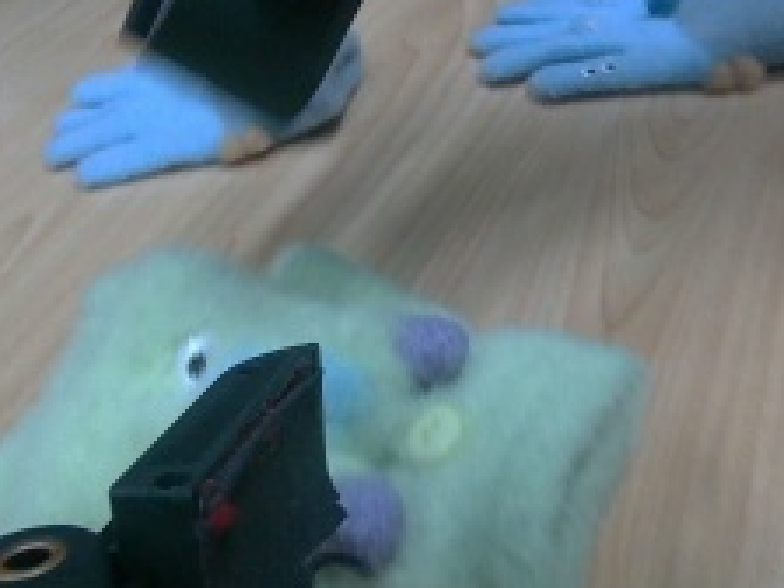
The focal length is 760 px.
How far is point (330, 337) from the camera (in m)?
0.14
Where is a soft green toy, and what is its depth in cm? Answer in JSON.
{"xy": [481, 421], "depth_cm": 13.4}
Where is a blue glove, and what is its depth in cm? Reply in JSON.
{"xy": [673, 33], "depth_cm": 26.9}
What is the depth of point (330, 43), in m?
0.12
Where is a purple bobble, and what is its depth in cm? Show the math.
Location: (432, 341)
Edge pixels: (397, 351), (467, 351)
Size in the image = 467 - 397 = 70 px
Actual size ≈ 1.3 cm
Depth = focal length × actual size / size in the image = 760 × 1.3 / 70 = 14.1 cm
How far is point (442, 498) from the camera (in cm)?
12.7
